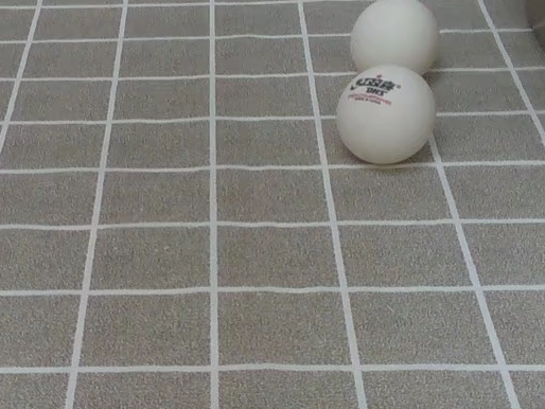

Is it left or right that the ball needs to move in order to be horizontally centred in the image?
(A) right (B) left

(B) left

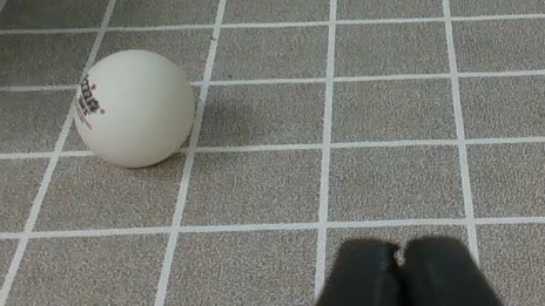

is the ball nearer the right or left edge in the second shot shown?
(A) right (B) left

(B) left

